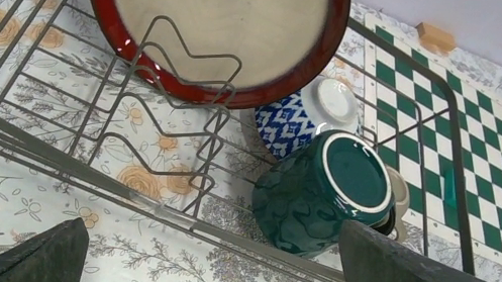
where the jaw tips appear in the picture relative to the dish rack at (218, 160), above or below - Below
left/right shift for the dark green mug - 80mm right
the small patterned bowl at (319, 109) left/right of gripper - Right
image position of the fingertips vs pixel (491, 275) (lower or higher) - Higher
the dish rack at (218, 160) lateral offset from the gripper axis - 4mm right
